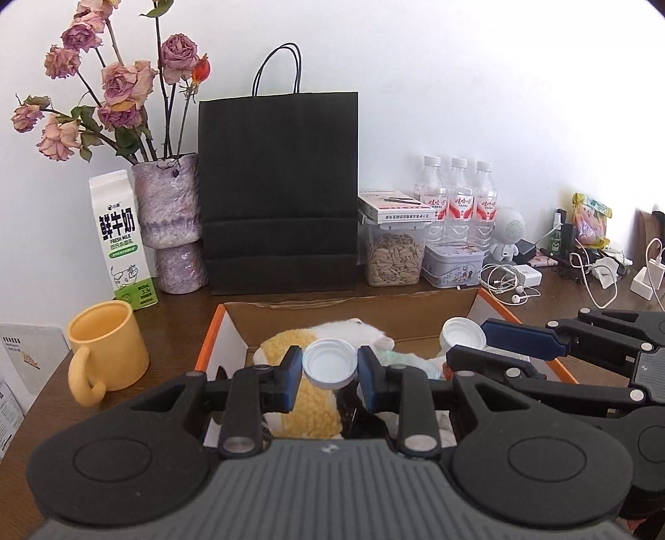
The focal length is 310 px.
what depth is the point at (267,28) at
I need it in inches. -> 16.9
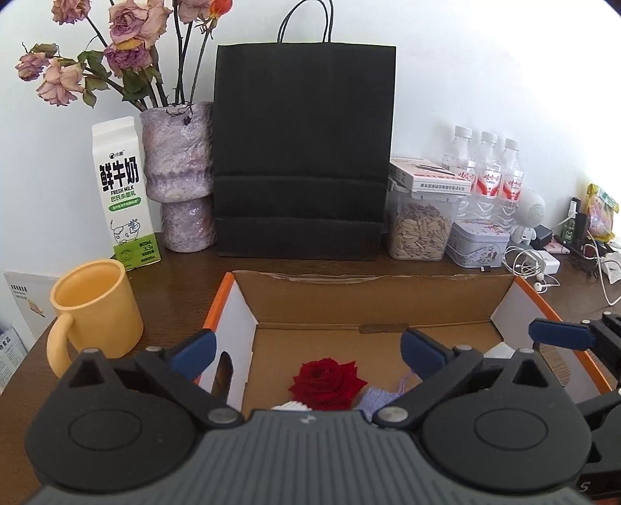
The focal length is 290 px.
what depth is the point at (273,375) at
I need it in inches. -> 9.8
